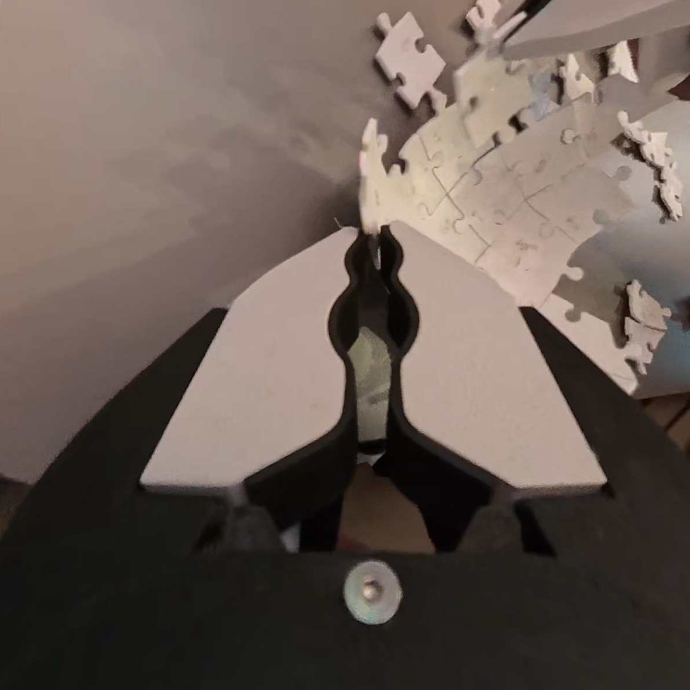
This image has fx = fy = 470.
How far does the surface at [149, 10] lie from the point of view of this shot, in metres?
0.116
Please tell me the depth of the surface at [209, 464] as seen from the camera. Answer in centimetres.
7.1
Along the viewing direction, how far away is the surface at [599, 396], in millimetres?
75
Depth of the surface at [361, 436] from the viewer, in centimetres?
15.6
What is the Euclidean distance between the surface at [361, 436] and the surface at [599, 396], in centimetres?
9.0
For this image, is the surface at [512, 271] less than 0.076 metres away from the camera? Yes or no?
No
